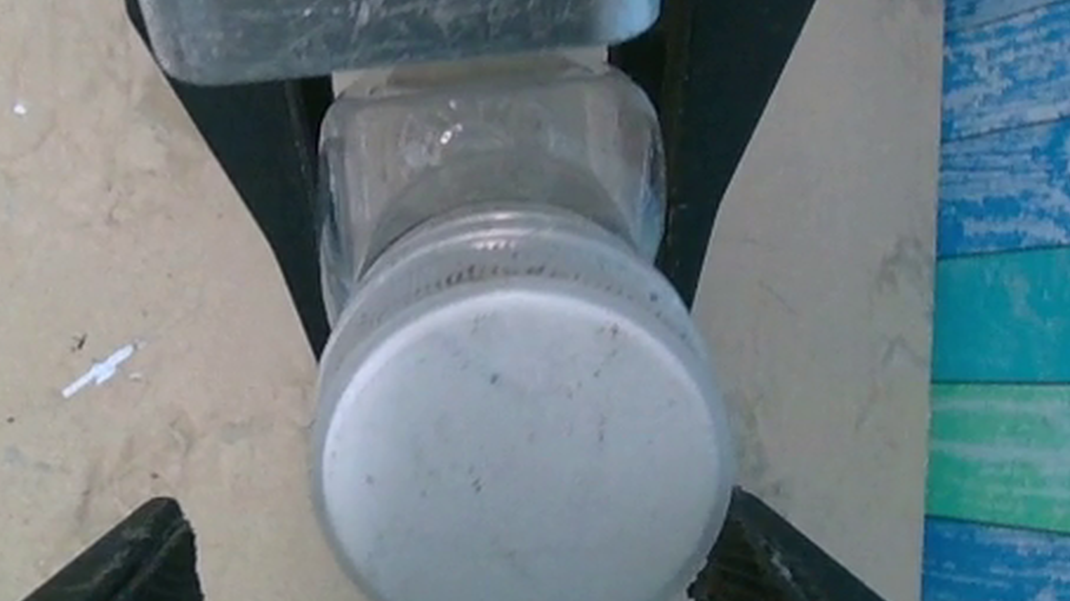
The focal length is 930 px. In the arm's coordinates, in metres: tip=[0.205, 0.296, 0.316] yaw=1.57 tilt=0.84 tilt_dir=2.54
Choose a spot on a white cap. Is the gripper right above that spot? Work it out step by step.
White cap: at (524, 444)
Spot straight below the gripper: (448, 540)
Error right in the image ≈ -0.003 m
Error up in the image ≈ 0.010 m
Image right, in the arm's axes = (cos(yaw), sin(yaw)) = (cos(1.57), sin(1.57)) = (0.001, 1.000)
Image up, in the arm's axes = (-sin(yaw), cos(yaw)) = (-1.000, 0.001)
Move = error right * image right + error up * image up = -0.003 * (0.001, 1.000) + 0.010 * (-1.000, 0.001) = (-0.010, -0.003) m
Target = tip + move = (0.205, 0.296) + (-0.010, -0.003) = (0.195, 0.293) m
Distance to move = sqrt((-0.010)^2 + (-0.003)^2) = 0.010 m
Lined up (within 0.02 m)? 0.010 < 0.02, so yes
